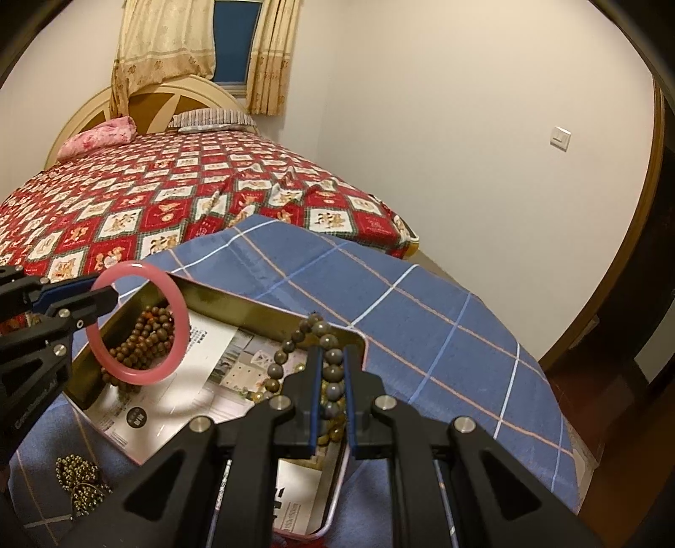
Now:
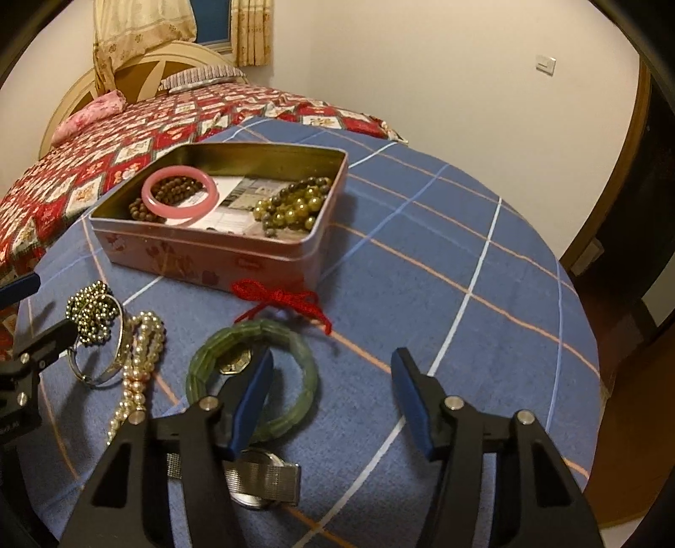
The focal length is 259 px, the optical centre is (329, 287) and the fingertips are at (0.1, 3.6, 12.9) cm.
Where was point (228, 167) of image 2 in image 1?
[219, 304]
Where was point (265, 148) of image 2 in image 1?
[261, 306]
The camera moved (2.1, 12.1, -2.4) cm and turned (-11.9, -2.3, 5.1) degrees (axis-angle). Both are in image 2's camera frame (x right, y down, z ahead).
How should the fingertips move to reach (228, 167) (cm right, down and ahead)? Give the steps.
In image 1: (219, 304)
Lens distortion: too large to triangulate
Depth by eye ≈ 25.4 cm
Right of the camera ≈ -11.5 cm
Down from the camera ≈ -13.6 cm
Offset = (right, down, depth) - fingertips = (-11.5, -13.6, 25.4) - (0.1, 3.6, 12.9) = (-11.6, -17.2, 12.5) cm
Between the fingers? no
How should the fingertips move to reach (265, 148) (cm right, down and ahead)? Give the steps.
In image 1: (261, 306)
Lens distortion: too large to triangulate
Depth by eye ≈ 23.1 cm
Right of the camera ≈ -6.5 cm
Down from the camera ≈ -14.2 cm
Offset = (right, down, depth) - fingertips = (-6.5, -14.2, 23.1) - (0.1, 3.6, 12.9) = (-6.6, -17.8, 10.2) cm
Between the fingers? no
